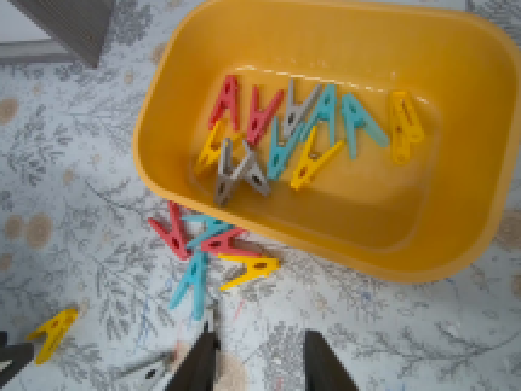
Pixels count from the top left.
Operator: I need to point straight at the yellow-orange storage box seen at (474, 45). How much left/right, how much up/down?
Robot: About 13.6 cm right and 10.8 cm up.
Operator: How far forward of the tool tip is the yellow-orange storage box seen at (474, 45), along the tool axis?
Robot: Approx. 11.8 cm.
